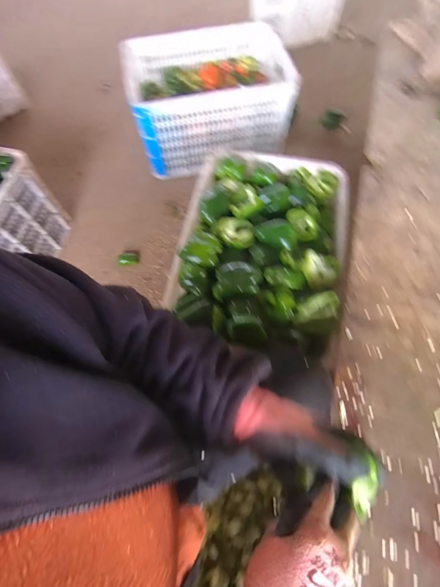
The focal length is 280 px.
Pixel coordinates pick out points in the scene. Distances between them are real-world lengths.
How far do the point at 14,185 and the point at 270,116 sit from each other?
0.782 metres

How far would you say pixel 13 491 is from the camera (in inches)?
6.26

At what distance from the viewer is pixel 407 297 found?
48.4 cm

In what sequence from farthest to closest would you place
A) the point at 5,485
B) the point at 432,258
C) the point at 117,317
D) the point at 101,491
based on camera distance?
the point at 432,258, the point at 117,317, the point at 101,491, the point at 5,485

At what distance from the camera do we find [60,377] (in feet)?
0.608

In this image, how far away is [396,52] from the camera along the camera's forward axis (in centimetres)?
65.5

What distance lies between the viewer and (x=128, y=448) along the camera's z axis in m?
0.213

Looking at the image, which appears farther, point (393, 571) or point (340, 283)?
point (340, 283)

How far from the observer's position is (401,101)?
64.4 centimetres

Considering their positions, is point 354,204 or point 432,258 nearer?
point 432,258

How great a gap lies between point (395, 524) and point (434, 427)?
142mm

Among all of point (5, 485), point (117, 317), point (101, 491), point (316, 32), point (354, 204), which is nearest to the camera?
point (5, 485)

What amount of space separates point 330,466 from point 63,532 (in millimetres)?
229

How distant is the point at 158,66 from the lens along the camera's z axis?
39.49 inches

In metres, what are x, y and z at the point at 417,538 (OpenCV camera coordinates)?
(0.257, 0.320, 0.362)

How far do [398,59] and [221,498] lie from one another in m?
1.091

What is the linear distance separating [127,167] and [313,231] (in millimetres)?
781

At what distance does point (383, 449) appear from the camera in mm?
401

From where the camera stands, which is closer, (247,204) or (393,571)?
(393,571)

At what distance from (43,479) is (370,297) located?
498mm

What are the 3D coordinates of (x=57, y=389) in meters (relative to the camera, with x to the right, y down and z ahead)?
(-0.107, 0.063, 0.183)

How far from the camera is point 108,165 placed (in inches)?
40.84

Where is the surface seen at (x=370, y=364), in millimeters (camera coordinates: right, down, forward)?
(243, 114, 446)
